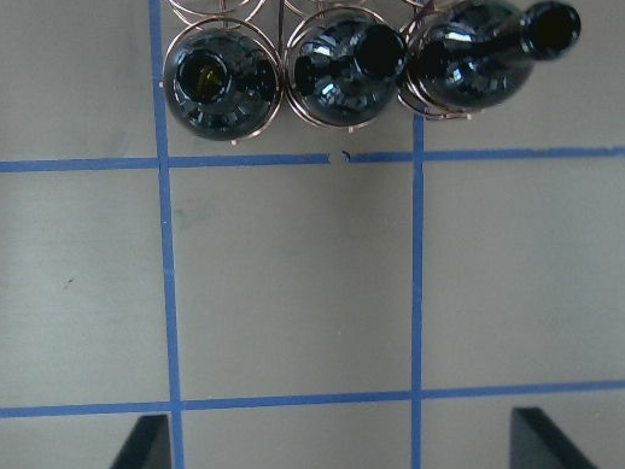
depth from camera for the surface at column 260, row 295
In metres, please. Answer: About 0.559 m from the camera.
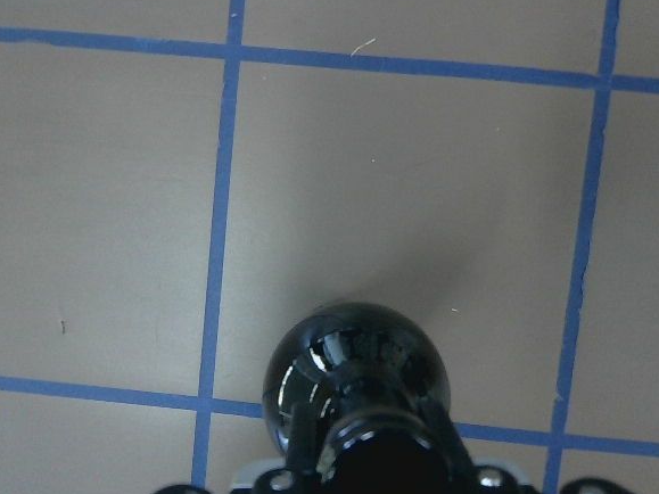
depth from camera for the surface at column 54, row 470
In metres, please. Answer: About 0.374 m from the camera.
